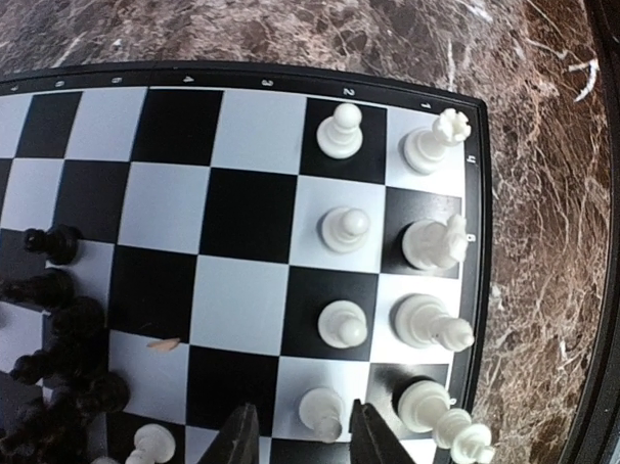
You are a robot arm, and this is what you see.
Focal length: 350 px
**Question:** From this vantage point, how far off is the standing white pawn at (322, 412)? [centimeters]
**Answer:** approx. 10.8 cm

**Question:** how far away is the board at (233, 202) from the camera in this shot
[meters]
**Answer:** approx. 0.119 m

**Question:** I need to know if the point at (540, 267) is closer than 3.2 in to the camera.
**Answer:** no

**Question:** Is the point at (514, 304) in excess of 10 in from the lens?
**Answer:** no

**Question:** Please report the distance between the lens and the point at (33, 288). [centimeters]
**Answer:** approx. 8.9 cm

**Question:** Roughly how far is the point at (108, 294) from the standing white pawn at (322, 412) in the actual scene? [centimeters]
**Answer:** approx. 8.6 cm

